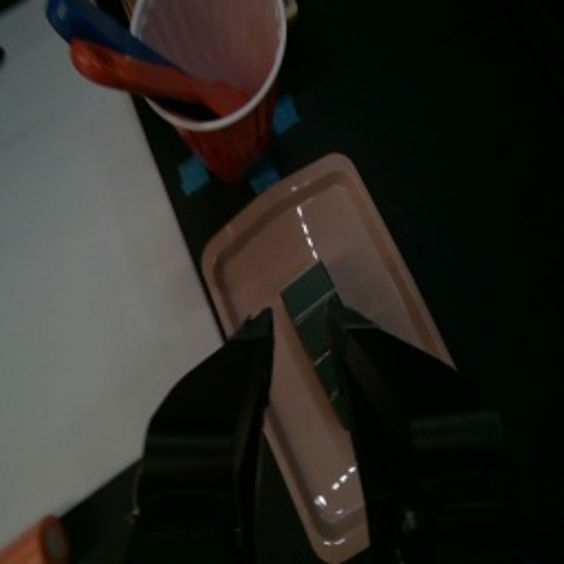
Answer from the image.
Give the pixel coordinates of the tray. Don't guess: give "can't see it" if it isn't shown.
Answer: <333, 210>
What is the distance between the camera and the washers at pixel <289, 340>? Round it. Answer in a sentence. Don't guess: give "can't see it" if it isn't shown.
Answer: can't see it
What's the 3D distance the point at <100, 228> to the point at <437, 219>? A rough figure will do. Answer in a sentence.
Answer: As the crow flies, the point at <100, 228> to the point at <437, 219> is 314 mm.
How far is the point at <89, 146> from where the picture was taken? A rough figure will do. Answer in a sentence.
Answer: The camera sees the point at <89, 146> at a depth of 339 mm.
